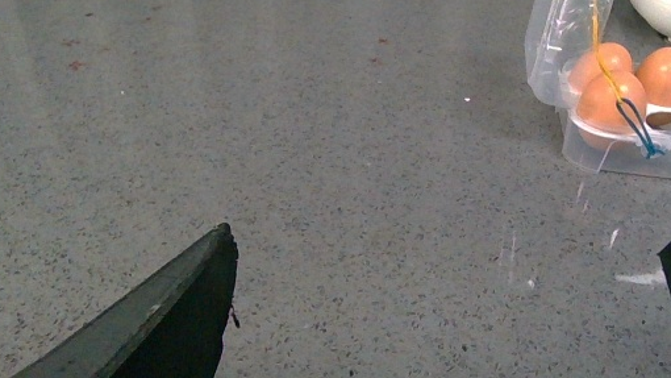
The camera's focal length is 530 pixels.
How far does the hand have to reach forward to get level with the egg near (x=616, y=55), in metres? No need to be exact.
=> 0.26
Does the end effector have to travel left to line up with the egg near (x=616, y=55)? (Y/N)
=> N
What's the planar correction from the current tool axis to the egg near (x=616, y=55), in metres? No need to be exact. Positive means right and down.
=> 0.14, 0.06
